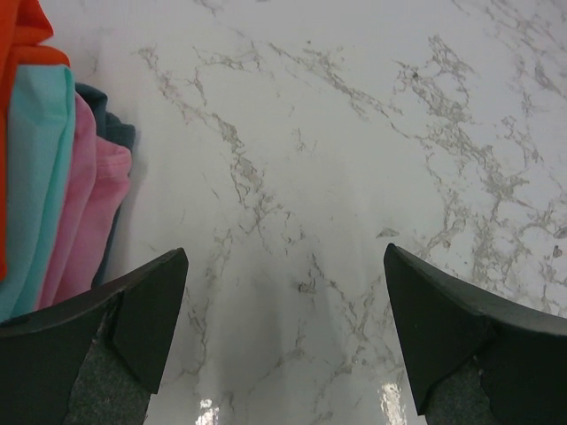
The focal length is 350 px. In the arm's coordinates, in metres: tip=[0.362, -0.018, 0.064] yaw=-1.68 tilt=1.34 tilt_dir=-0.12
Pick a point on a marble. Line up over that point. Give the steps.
Marble: at (317, 133)
Going straight down, the gripper lands at: (280, 289)
Error right in the image ≈ 0.025 m
Error up in the image ≈ 0.110 m
Image right, in the arm's axes = (cos(yaw), sin(yaw)) = (cos(-1.68), sin(-1.68)) = (-0.109, -0.994)
Image up, in the arm's axes = (-sin(yaw), cos(yaw)) = (0.994, -0.109)
Move = error right × image right + error up × image up = 0.025 × (-0.109, -0.994) + 0.110 × (0.994, -0.109) = (0.107, -0.037) m
Goal = tip + move = (0.362, -0.018) + (0.107, -0.037) = (0.469, -0.055) m
Length of the move = √(0.107² + (-0.037)²) = 0.113 m
Lined up before moving (within 0.02 m)? 0.113 ≥ 0.02, so no
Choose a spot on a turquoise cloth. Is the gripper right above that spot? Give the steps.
Turquoise cloth: at (42, 102)
Going straight down, the gripper lands at: (280, 289)
Error right in the image ≈ -0.106 m
Error up in the image ≈ 0.061 m
Image right, in the arm's axes = (cos(yaw), sin(yaw)) = (cos(-1.68), sin(-1.68)) = (-0.109, -0.994)
Image up, in the arm's axes = (-sin(yaw), cos(yaw)) = (0.994, -0.109)
Move = error right × image right + error up × image up = -0.106 × (-0.109, -0.994) + 0.061 × (0.994, -0.109) = (0.072, 0.099) m
Goal = tip + move = (0.362, -0.018) + (0.072, 0.099) = (0.434, 0.081) m
Length of the move = √(0.072² + 0.099²) = 0.122 m
Lined up (within 0.02 m)? 0.122 ≥ 0.02, so no
